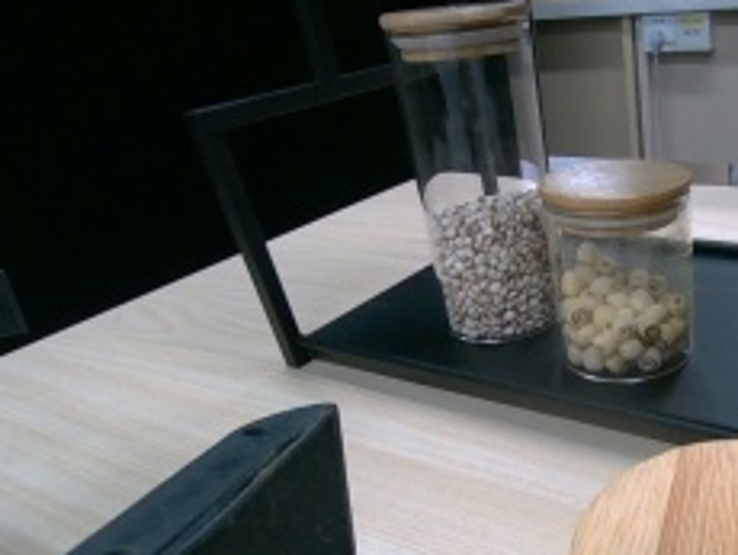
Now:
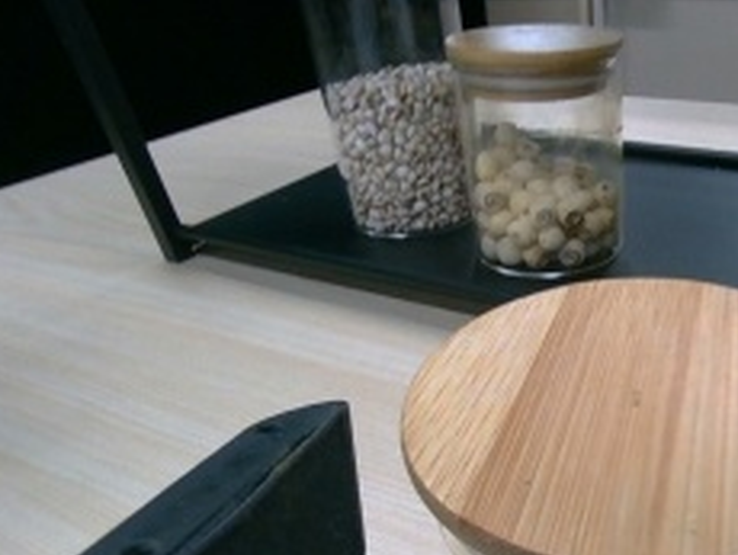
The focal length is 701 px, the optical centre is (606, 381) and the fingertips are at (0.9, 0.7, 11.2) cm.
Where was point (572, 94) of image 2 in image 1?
[649, 228]
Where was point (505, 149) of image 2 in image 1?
[586, 267]
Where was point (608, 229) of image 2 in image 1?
[680, 336]
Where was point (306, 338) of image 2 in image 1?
[417, 441]
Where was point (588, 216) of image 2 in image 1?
[663, 327]
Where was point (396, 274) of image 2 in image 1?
[496, 384]
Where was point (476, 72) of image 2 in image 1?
[565, 214]
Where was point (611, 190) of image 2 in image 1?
[682, 303]
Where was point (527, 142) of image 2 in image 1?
[605, 259]
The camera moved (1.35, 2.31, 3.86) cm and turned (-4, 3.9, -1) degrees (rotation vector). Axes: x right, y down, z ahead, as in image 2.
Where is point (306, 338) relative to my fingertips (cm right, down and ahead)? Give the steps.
In image 1: (417, 441)
Lens distortion: small
With the camera's turn undone = (417, 441) rotated by (4, -3.9, 1) degrees = (365, 389)
Disparity in x = 365 - 306 = 59 px
Pixels from centre = 365 - 606 = -241 px
Depth = (focal length · move right - pixels from centre · move ahead) / disparity = (701 · 1.35 - (-241) · 3.86) / 59 = (946.35 - (-930.26)) / 59 = 1876.61 / 59 = 31.8 cm
Right of the camera = (x - centre x) · depth / focal length = (306 - 606) · 31.8 / 701 = -13.6 cm
Down from the camera = (y - centre y) · depth / focal length = (338 - 381) · 31.8 / 701 = -2.0 cm
From the fingertips = (right, down, depth) - fingertips = (-13.6, -2.0, 31.8) - (0.9, 0.7, 11.2) = (-14.5, -2.7, 20.6) cm
Between the fingers? no
